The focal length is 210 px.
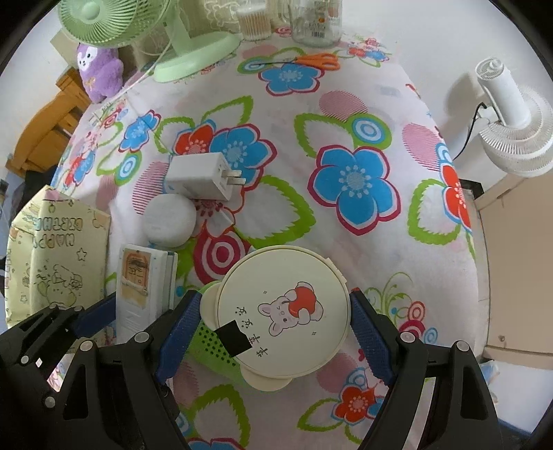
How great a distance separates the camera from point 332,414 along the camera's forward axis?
0.121 metres

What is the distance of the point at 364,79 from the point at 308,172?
174mm

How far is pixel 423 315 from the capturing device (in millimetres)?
131

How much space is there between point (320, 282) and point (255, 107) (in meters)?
0.198

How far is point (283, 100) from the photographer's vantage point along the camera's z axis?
8.01 inches

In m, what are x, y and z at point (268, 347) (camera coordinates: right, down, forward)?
(-0.003, 0.057, 0.100)

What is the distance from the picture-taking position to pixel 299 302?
0.352 feet

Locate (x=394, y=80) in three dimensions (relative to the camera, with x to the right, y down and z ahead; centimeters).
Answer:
(16.5, -21.5, 19.9)

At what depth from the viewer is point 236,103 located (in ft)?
0.695

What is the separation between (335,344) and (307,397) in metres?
0.073

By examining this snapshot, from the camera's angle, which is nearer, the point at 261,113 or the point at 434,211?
the point at 434,211

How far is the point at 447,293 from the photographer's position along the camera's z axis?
0.131m

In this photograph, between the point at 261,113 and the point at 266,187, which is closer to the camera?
the point at 266,187

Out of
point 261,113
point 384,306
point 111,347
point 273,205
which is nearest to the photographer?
point 111,347

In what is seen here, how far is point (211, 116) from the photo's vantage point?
0.210 meters

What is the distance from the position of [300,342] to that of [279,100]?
0.764ft

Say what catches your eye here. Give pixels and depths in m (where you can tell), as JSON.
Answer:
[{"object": "white fan", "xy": [511, 114]}, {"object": "flowered tablecloth", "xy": [345, 121], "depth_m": 0.185}]

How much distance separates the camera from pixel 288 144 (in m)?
0.185
